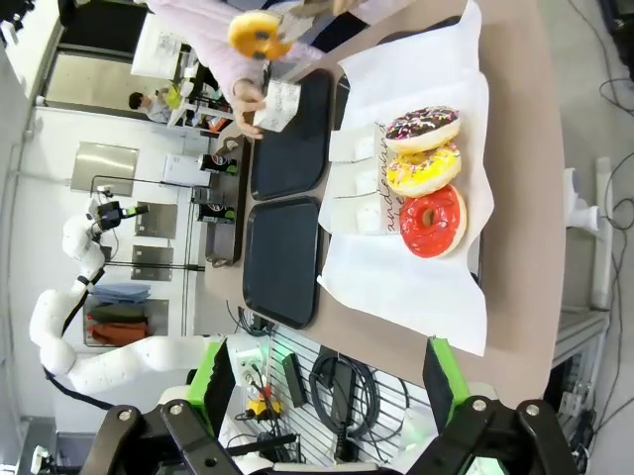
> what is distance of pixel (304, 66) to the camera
780 millimetres
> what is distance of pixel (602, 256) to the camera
894 millimetres
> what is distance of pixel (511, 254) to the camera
361 millimetres
